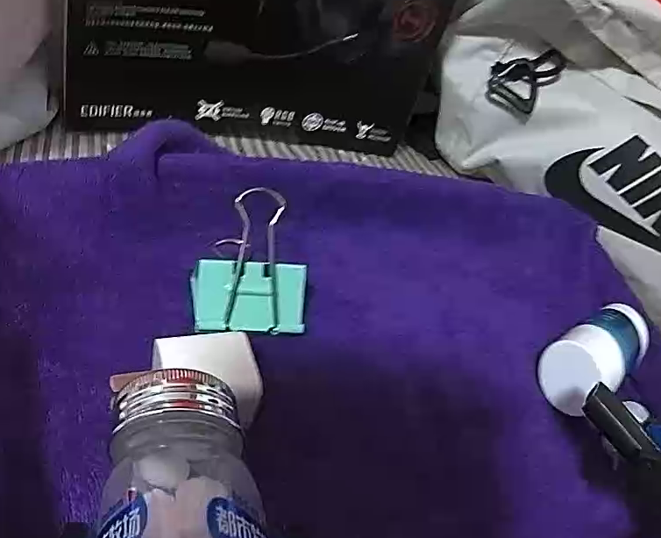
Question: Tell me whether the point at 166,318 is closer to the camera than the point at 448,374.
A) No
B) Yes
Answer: B

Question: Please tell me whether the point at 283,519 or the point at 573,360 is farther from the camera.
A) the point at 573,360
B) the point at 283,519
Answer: A

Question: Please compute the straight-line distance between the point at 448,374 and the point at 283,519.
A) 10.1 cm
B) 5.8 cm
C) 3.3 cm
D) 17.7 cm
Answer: A

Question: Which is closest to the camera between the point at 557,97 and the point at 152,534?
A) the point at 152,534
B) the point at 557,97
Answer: A

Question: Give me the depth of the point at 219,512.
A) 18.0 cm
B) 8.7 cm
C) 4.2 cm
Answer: B

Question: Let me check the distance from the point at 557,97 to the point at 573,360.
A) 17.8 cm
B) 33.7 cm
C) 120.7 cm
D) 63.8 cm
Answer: A

